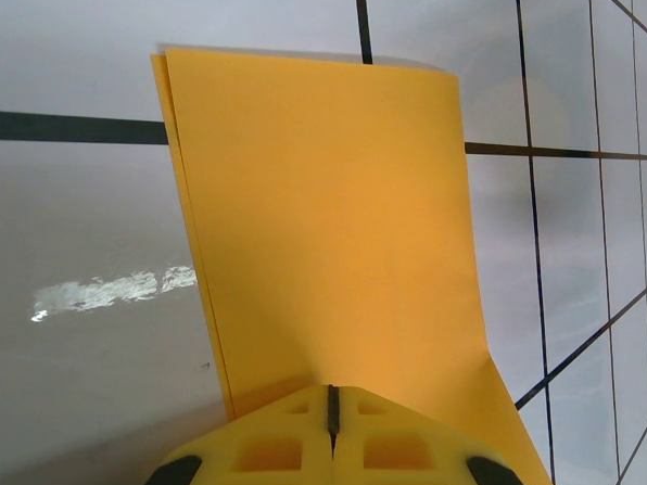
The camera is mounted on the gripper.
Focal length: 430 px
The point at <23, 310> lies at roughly 2.4 in from the camera.
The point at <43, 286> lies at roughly 2.5 in from the camera.
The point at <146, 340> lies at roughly 2.8 in from the camera.
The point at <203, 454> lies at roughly 2.5 in from the camera.
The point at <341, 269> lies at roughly 4.1 in from the camera.
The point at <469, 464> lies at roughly 2.4 in from the camera.
